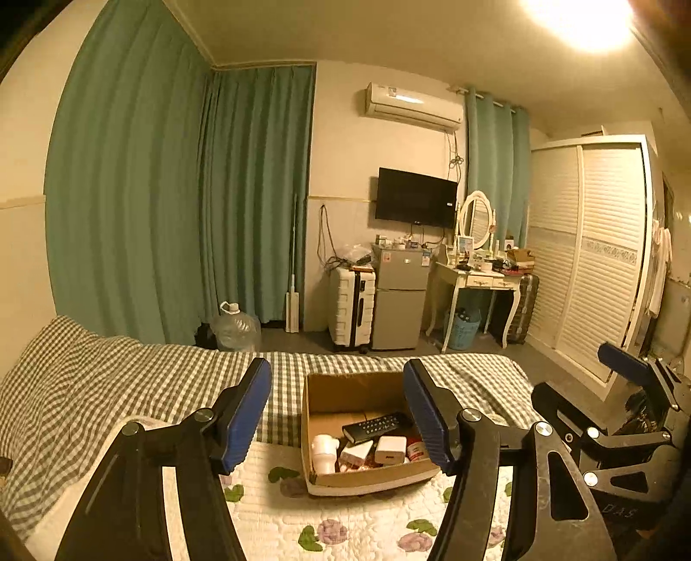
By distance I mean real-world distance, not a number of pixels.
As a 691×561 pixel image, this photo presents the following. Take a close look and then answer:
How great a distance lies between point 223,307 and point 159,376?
117.3 cm

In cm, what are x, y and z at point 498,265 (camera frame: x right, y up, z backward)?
(138.4, 25.9, -195.8)

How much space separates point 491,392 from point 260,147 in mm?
2191

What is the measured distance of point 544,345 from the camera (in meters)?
1.882

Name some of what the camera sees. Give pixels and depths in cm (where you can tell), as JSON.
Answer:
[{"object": "open cardboard box", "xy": [354, 479], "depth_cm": 27.3}, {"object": "floral quilt", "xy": [346, 527]}, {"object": "white bottle", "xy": [324, 453], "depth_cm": 34.8}, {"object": "small fridge", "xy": [400, 298], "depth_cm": 191.5}, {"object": "checked sheet", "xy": [108, 380]}, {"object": "water jug", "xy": [236, 328]}]

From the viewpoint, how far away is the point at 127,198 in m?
0.939

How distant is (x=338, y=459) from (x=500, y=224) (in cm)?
249.5

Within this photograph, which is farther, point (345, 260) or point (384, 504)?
point (345, 260)

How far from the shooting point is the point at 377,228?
6.925 ft

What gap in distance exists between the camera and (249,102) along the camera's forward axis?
1741mm

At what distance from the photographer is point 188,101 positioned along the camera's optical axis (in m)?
1.321

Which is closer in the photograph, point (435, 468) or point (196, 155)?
point (435, 468)

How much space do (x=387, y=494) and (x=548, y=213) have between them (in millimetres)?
2673

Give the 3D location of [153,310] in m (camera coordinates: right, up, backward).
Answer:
(-1.057, -0.087, -1.287)

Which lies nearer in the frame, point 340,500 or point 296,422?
point 340,500

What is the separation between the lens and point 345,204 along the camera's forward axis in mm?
2051

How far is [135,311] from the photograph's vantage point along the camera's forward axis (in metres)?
1.083

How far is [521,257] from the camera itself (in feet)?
6.257
